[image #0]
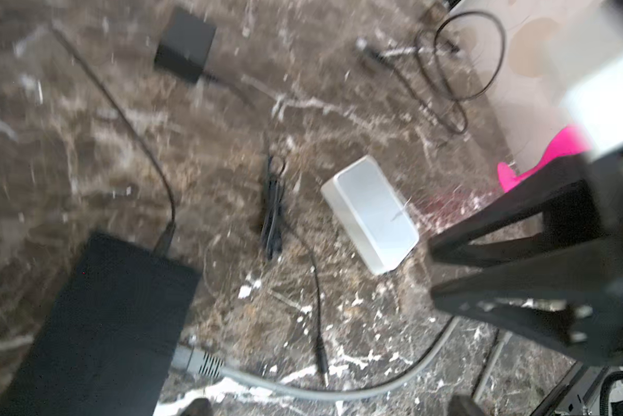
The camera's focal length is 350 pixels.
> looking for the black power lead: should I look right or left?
left
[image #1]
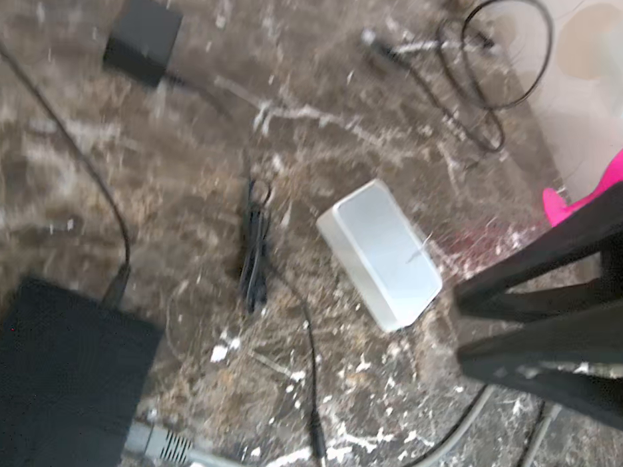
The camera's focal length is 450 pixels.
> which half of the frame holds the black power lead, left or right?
left
